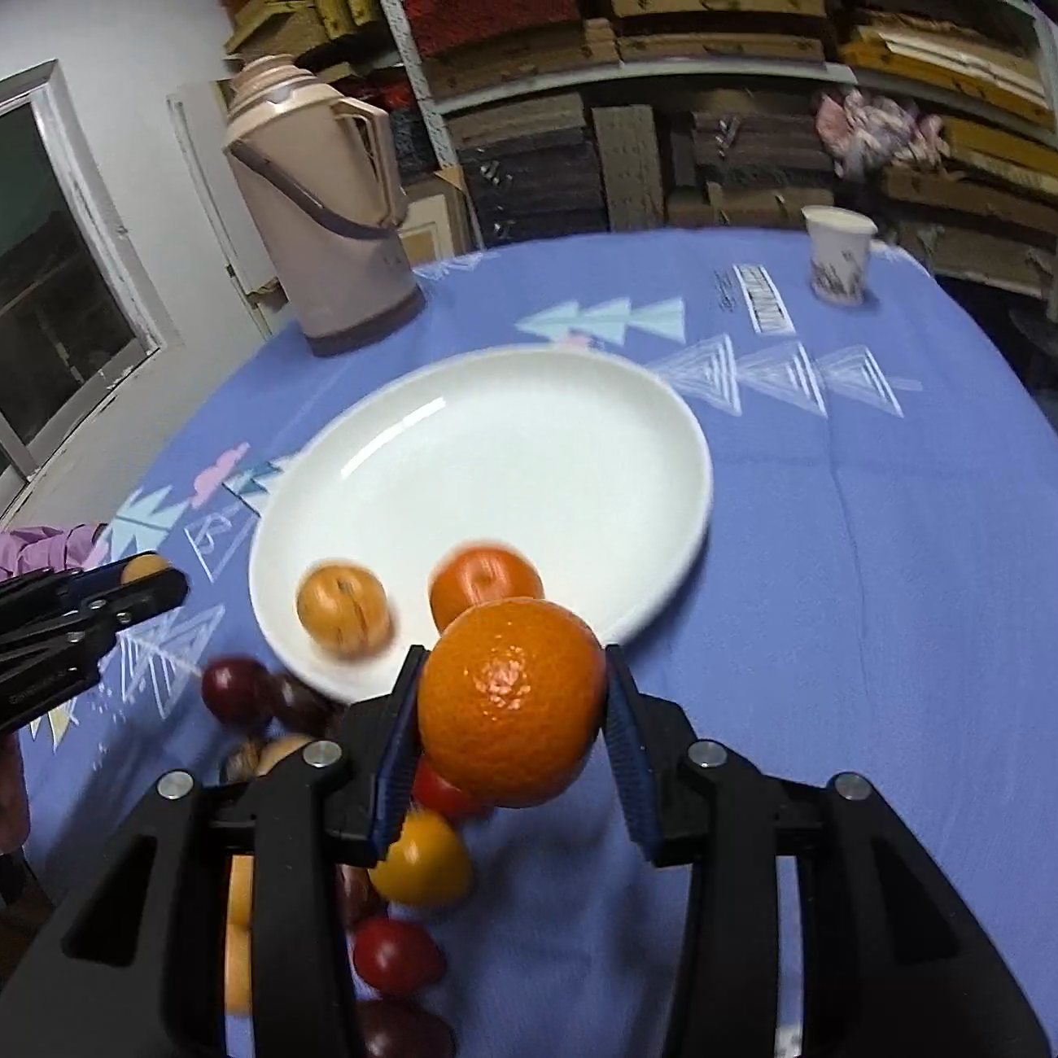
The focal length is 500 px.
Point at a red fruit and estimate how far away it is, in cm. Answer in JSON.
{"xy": [400, 960], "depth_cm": 12.0}
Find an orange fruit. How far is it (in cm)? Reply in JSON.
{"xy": [513, 681], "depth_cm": 9.2}
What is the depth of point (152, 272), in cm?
102.4
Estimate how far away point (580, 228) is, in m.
1.25
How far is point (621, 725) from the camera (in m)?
0.09
